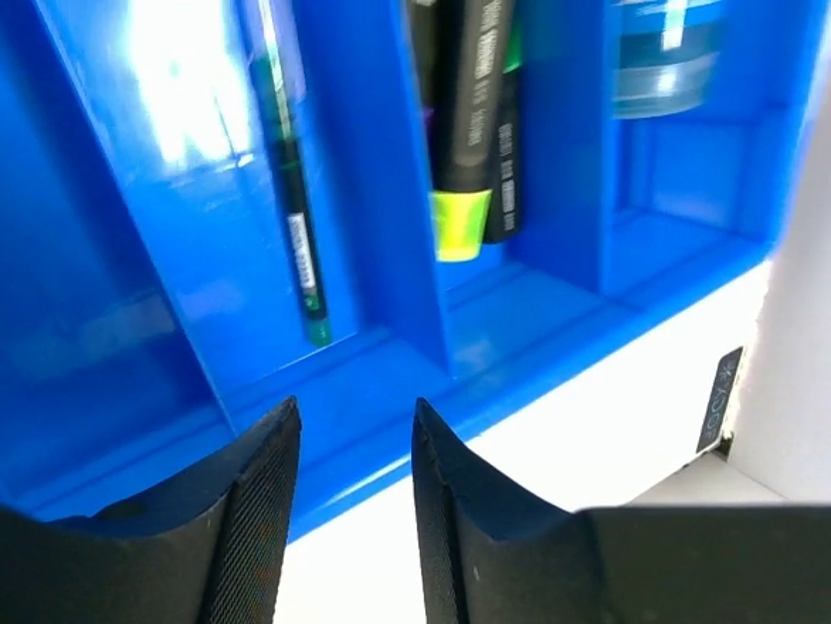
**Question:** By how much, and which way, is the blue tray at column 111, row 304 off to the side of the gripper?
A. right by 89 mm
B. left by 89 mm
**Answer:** B

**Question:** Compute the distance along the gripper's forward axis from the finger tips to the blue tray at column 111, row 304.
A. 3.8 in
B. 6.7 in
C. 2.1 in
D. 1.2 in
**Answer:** C

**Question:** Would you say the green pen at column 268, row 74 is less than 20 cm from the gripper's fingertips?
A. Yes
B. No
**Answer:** A

